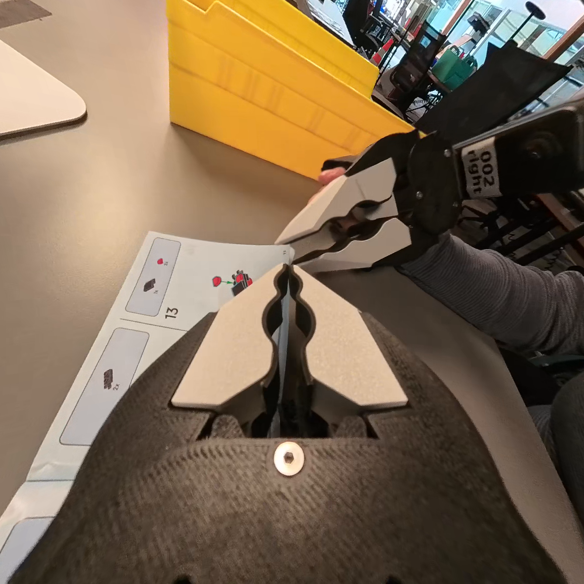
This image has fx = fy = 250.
Prompt: What's the distance to the surface at 453,416 from the camera position in meters?
Response: Approximately 0.062 m.

Prompt: By how much does the camera's distance to the surface at 531,398 exceed its distance to the surface at 495,322 in meters?
Response: The surface at 531,398 is 0.143 m farther back.

Prompt: nearer the camera? the surface at 257,241 or the surface at 425,99
Response: The closer one is the surface at 257,241.

Prompt: Estimate the distance from the camera to the surface at 563,258. [meters]
Response: Somewhere near 2.693 m.

Prompt: The surface at 249,182 is how far from the camera in meters?
Response: Looks like 0.257 m.

